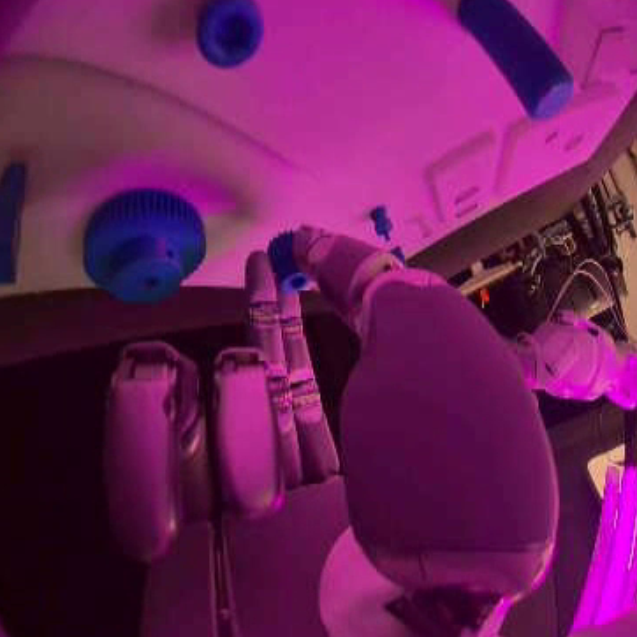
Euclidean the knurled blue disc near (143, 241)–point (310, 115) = 8 cm
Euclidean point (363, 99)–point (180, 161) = 7 cm
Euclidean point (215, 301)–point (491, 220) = 37 cm
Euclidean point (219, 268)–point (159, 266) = 7 cm
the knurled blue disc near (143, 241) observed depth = 8 cm
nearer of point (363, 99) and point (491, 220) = point (363, 99)
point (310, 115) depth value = 8 cm
